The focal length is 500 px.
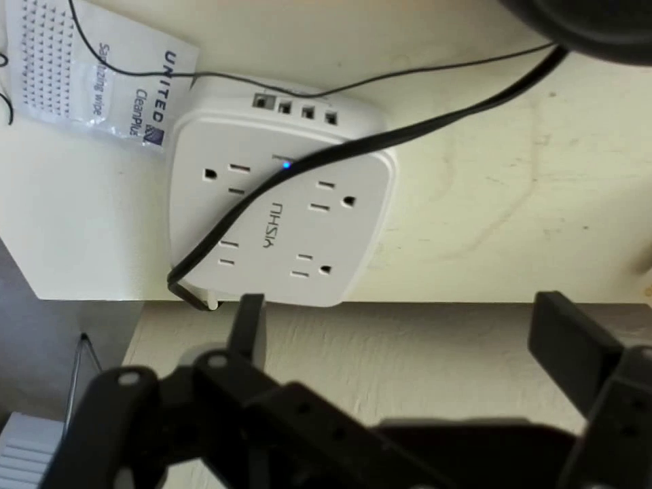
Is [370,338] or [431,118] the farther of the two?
[370,338]

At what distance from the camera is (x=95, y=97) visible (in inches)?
9.25

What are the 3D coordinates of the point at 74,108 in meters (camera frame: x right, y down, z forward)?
(-0.123, -0.066, 0.239)

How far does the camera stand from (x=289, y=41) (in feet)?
0.71

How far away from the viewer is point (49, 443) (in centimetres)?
167.2

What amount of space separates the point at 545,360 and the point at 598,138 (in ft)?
0.48

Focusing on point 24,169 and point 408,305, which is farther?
point 408,305

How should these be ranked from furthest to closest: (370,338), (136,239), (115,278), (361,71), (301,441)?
(370,338) > (115,278) > (136,239) > (361,71) > (301,441)

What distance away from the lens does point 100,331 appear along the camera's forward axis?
1.43 meters

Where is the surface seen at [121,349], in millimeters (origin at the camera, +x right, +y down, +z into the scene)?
(-616, 317, 1481)

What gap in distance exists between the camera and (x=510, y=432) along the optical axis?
9.5 cm

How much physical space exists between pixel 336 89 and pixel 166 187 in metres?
0.10

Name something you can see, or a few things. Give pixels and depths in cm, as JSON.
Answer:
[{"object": "wipe packet", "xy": [100, 81], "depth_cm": 23.0}, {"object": "decoder", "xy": [278, 224], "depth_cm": 28.4}]

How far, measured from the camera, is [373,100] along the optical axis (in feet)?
0.77

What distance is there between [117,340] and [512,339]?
1348 millimetres

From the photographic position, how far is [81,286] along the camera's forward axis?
32.5 cm

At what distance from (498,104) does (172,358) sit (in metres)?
0.26

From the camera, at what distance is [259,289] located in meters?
0.32
